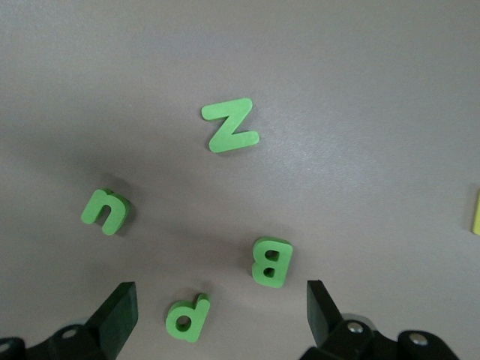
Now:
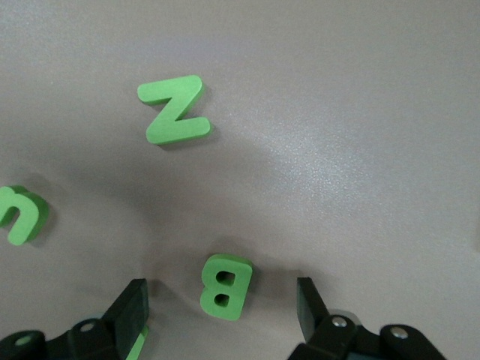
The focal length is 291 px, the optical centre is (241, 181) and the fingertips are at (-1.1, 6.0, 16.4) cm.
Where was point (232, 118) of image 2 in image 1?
[274, 129]
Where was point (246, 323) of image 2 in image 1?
[287, 290]
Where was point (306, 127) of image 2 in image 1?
[332, 136]
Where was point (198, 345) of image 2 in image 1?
[250, 308]
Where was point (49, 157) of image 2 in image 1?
[129, 165]
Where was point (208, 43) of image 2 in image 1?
[255, 71]
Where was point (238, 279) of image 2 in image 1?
[282, 256]
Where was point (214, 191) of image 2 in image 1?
[261, 187]
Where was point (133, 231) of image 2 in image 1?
[198, 220]
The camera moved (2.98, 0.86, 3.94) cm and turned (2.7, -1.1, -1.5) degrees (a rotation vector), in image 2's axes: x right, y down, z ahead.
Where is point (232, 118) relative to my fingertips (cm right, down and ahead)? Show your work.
In image 1: (274, 129)
Lens distortion: small
With the camera's turn undone = (274, 129) rotated by (-2.7, 1.1, 1.5) degrees = (281, 144)
Disparity in x = 281 − 232 = 49 px
Pixels from centre = 281 − 241 = 40 px
Depth = (focal length × move right − pixels from centre × move ahead) / disparity = (291 × 2.98 − 40 × 3.94) / 49 = (867.18 − 157.6) / 49 = 709.58 / 49 = 14.5 cm
Right of the camera = (x − centre x) × depth / focal length = (232 − 241) × 14.5 / 291 = -0.4 cm
Down from the camera = (y − centre y) × depth / focal length = (118 − 181) × 14.5 / 291 = -3.1 cm
From the fingertips = (right, down, depth) − fingertips = (-0.4, -3.1, 14.5) − (-1.1, 6.0, 16.4) = (0.7, -9.1, -1.9) cm
If I closed now, would that point be between the fingertips? no
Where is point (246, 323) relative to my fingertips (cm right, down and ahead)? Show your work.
In image 1: (287, 290)
Lens distortion: small
With the camera's turn undone = (287, 290) rotated by (-2.7, 1.1, 1.5) degrees = (291, 308)
Disparity in x = 291 − 246 = 45 px
Pixels from centre = 291 − 241 = 50 px
Depth = (focal length × move right − pixels from centre × move ahead) / disparity = (291 × 2.98 − 50 × 3.94) / 45 = (867.18 − 197) / 45 = 670.18 / 45 = 14.9 cm
Right of the camera = (x − centre x) × depth / focal length = (246 − 241) × 14.9 / 291 = 0.3 cm
Down from the camera = (y − centre y) × depth / focal length = (323 − 181) × 14.9 / 291 = 7.3 cm
From the fingertips = (right, down, depth) − fingertips = (0.3, 7.3, 14.9) − (-1.1, 6.0, 16.4) = (1.4, 1.3, -1.5) cm
If I closed now, would that point be between the fingertips? maybe
